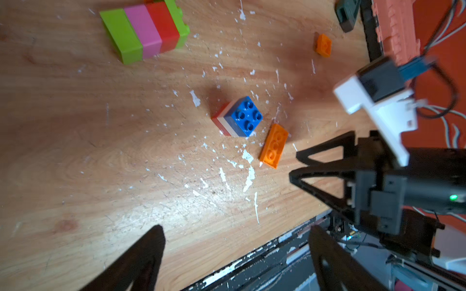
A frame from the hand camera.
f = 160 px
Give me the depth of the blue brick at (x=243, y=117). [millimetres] 175 millimetres
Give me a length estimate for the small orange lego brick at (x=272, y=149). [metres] 0.064 metres
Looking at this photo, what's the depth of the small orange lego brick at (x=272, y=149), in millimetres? 268 millimetres
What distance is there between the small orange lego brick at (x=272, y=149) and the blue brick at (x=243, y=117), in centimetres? 11.3 centimetres
